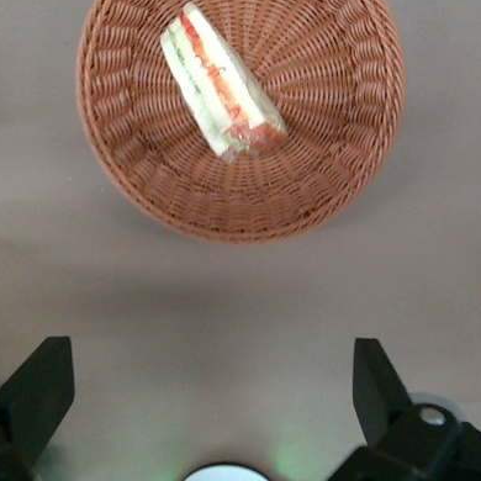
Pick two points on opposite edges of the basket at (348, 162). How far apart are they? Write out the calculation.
Physical size ~ 28.9 cm
Opposite edges: (77, 77), (403, 77)
Apparent size = 403 - 77 = 326 px
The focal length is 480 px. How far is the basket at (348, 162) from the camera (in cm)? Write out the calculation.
Distance = focal length * physical size / apparent size = 480 * 28.9 / 326 = 42.6 cm
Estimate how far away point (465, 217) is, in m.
0.518
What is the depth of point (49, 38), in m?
0.468
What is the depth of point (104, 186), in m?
0.518
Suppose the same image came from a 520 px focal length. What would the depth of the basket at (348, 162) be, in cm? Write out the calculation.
Distance = focal length * physical size / apparent size = 520 * 28.9 / 326 = 46.1 cm
